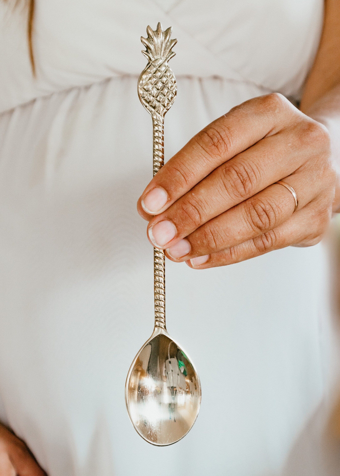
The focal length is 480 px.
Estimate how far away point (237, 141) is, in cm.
19.9
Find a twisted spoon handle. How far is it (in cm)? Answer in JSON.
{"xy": [156, 251], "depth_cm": 22.4}
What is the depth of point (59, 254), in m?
0.267
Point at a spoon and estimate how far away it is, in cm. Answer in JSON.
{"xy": [159, 354], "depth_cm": 23.3}
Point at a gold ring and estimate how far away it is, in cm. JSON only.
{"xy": [291, 191], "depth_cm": 21.1}
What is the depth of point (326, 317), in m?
0.313
